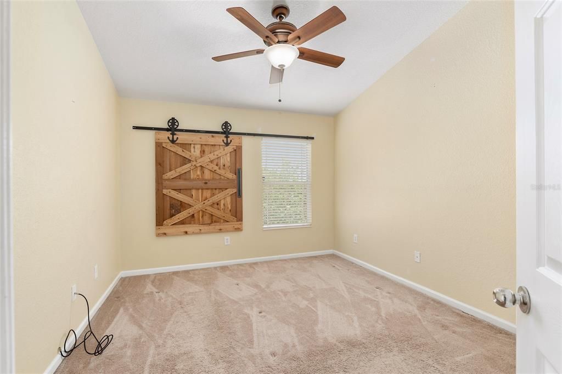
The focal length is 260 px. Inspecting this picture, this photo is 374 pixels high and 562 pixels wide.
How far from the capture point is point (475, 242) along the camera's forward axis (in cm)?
234

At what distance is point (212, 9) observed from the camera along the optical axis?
2.17m

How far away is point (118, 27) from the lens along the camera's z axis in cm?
235

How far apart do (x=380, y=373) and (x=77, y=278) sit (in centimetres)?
231

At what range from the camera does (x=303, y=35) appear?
200 cm

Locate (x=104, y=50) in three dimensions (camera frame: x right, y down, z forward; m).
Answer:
(-1.77, -1.37, 2.62)

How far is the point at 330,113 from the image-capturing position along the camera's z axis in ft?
14.9

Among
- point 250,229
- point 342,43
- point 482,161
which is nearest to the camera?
point 482,161

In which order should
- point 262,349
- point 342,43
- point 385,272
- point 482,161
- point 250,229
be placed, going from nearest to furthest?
point 262,349 → point 482,161 → point 342,43 → point 385,272 → point 250,229

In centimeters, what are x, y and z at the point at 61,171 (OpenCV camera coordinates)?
(-151, -11, 180)

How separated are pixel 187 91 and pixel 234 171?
1312mm

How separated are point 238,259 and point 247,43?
9.83 feet

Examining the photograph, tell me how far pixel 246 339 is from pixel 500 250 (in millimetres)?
2163

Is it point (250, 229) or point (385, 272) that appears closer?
point (385, 272)

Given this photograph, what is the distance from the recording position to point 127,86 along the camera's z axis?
3336mm

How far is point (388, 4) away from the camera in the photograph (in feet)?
7.41

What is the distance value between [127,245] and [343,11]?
379cm

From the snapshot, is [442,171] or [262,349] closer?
[262,349]

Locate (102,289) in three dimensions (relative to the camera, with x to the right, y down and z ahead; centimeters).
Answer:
(-187, 107, 275)

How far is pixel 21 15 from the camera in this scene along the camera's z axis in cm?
134

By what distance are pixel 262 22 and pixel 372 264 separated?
127 inches

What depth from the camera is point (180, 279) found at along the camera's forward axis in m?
3.42

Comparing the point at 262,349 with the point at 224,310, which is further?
the point at 224,310
